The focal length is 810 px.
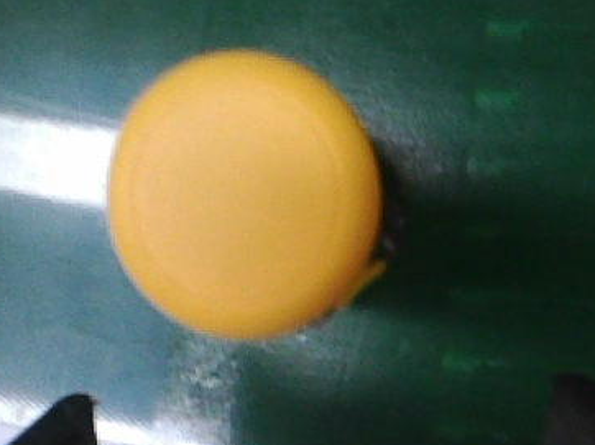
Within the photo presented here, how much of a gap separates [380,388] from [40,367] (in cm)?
7.9

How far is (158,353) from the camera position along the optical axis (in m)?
0.187

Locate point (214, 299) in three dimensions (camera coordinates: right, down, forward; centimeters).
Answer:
(-1.1, 1.0, 10.4)

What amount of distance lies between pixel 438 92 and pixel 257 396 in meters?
0.080

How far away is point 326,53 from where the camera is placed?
18.2cm

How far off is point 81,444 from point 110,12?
0.378 feet

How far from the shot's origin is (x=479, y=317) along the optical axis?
0.178m

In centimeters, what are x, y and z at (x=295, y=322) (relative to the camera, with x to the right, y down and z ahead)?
(0.0, 1.3, 10.5)

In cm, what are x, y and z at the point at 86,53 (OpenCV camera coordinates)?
(-4.9, -3.9, 18.9)

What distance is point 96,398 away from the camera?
0.620 feet

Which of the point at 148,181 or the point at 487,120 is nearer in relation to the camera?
the point at 148,181

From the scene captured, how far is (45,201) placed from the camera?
19.0cm

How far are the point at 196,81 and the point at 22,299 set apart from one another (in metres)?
0.106

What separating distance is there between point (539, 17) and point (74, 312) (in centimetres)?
12.4

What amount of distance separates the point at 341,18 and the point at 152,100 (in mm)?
85

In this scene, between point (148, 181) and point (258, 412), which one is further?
point (258, 412)

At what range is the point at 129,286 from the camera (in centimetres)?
18.8

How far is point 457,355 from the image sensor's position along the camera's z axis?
7.05 inches

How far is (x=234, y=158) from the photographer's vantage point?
0.103 metres

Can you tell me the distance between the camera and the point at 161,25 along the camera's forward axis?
18.7 centimetres
